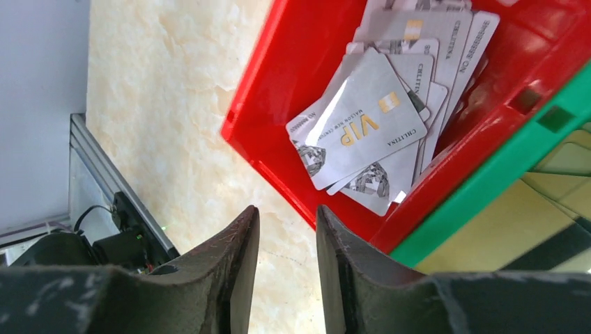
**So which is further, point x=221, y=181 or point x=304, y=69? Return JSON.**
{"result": "point x=221, y=181"}

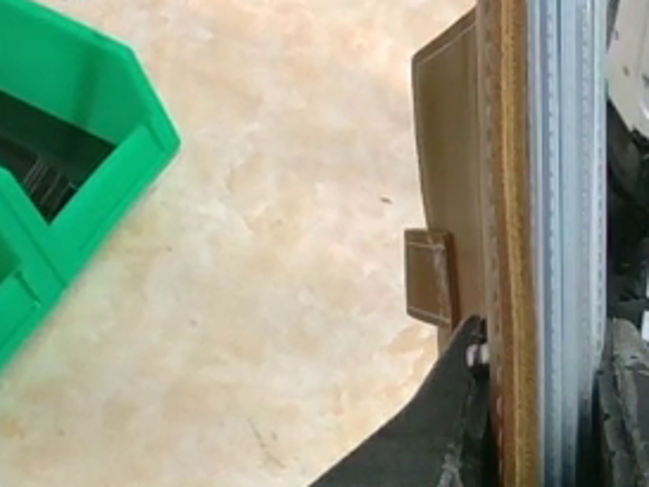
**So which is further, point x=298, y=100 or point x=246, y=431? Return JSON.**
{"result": "point x=298, y=100"}

